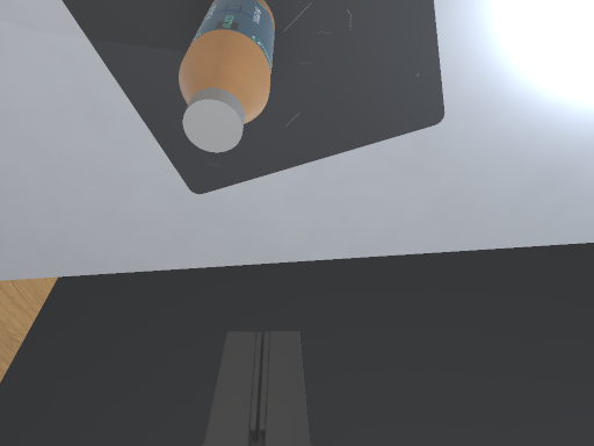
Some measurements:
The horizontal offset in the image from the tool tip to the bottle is 25 mm left.
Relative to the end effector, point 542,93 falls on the right.
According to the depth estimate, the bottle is 209 mm from the camera.
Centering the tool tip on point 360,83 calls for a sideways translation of 69 mm right.
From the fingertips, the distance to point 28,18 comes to 342 mm.
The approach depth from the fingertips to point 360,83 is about 277 mm.
